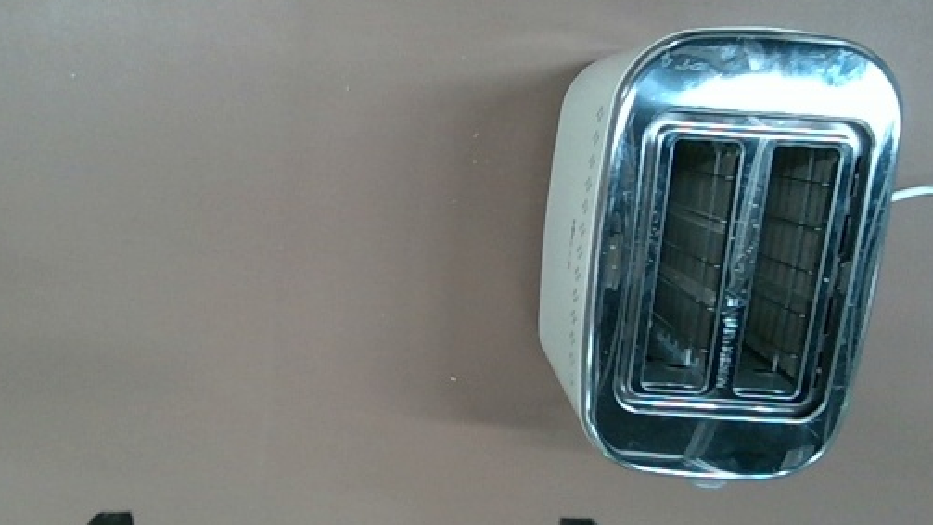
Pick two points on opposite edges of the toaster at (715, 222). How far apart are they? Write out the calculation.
Real size ≈ 24.4 cm
Opposite edges: (680, 473), (743, 29)
Size in pixels = √((743 − 680)² + (473 − 29)²) = 448 px
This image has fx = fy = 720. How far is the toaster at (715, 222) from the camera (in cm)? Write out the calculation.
Distance from the camera = focal length × real size ÷ size in pixels = 720 × 24.4 ÷ 448 = 39.2 cm
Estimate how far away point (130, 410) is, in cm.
60.4
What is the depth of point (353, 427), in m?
0.60
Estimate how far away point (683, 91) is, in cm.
36.5
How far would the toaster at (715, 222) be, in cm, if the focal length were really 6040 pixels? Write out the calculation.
Distance from the camera = focal length × real size ÷ size in pixels = 6040 × 24.4 ÷ 448 = 329.0 cm
